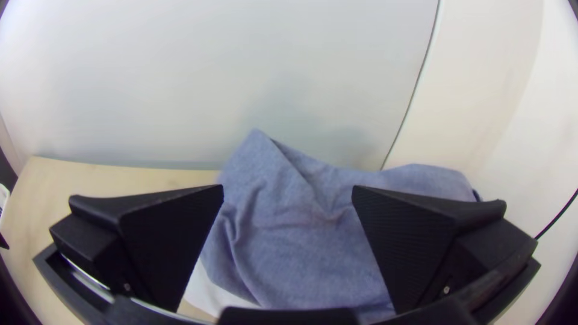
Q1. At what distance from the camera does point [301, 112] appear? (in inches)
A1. 18.0 inches

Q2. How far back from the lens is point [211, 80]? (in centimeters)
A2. 37.4 centimeters

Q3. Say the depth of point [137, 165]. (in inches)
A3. 18.6 inches

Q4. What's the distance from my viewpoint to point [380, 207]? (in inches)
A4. 3.0 inches

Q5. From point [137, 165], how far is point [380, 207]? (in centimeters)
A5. 61.7 centimeters

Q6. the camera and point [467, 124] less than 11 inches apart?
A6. no

